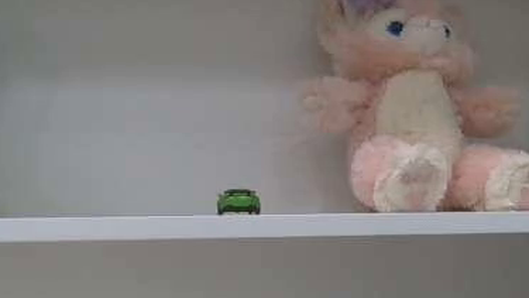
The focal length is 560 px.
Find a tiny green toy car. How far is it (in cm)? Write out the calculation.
Pixel: (240, 201)
Opposite edges: (217, 201), (260, 201)
Size in pixels = 260 - 217 = 43 px
Actual size: about 3.9 cm
Distance from the camera = focal length * actual size / size in pixels = 560 * 3.9 / 43 = 50.8 cm
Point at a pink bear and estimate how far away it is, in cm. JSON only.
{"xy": [406, 106], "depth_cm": 58.0}
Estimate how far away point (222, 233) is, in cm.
44.4
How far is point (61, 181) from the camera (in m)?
0.661
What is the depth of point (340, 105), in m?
0.579
